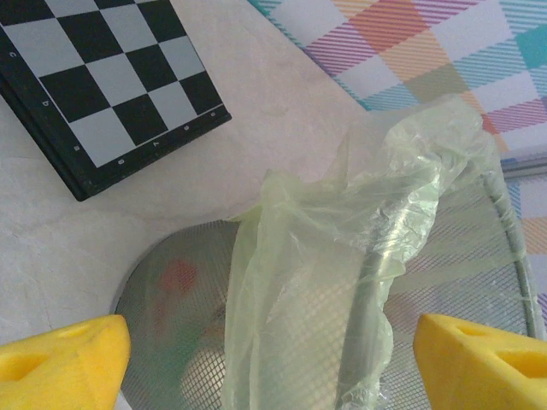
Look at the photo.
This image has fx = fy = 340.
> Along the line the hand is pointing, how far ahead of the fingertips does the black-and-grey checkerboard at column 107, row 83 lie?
24.7 cm
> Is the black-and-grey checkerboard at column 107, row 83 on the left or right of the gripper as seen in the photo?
Left
